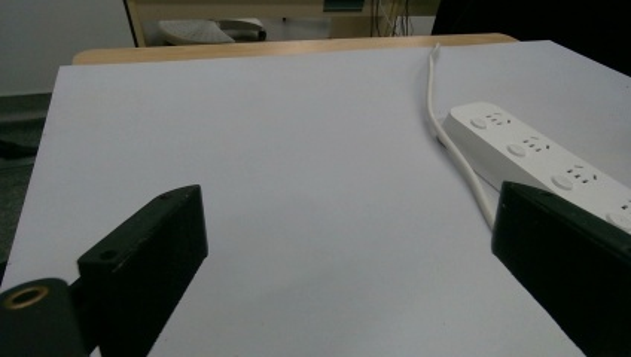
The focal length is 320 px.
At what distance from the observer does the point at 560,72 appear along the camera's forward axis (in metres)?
0.509

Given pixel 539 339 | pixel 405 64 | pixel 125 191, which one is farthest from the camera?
pixel 405 64

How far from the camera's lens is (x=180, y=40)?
5.214ft

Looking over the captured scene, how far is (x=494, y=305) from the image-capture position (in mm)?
196

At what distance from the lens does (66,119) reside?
11.05 inches

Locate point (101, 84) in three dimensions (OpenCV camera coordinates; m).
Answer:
(-0.220, -0.098, 0.330)

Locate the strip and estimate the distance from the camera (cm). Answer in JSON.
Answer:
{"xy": [536, 156], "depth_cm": 26.8}

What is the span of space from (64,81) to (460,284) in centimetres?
40.7

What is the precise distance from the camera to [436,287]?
0.201m

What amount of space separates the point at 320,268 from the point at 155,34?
1880 mm

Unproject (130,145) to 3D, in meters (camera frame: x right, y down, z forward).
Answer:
(-0.154, -0.028, 0.266)

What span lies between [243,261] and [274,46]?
0.379m

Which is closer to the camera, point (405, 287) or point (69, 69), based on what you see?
point (405, 287)

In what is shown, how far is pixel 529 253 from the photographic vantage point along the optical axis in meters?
0.084

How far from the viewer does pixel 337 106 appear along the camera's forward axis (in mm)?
348

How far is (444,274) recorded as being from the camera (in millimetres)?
209

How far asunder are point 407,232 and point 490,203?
8.6cm

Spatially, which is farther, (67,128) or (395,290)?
(67,128)
